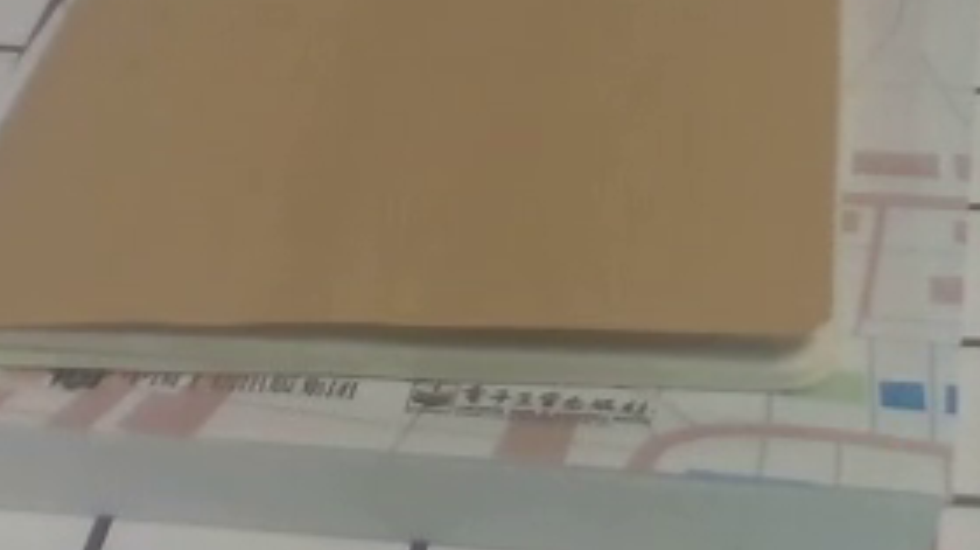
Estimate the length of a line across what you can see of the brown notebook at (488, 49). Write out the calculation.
Actual size ≈ 14.1 cm
Opposite edges: (56, 36), (836, 60)
Apparent size = √((836 - 56)² + (60 - 36)²) = 780 px
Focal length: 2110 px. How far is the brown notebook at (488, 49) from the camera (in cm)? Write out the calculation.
Depth = focal length · actual size / apparent size = 2110 · 14.1 / 780 = 38.1 cm
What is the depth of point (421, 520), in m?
0.317
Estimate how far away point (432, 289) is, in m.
0.324
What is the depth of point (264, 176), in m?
0.347
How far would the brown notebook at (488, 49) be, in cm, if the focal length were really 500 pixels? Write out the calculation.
Depth = focal length · actual size / apparent size = 500 · 14.1 / 780 = 9.0 cm
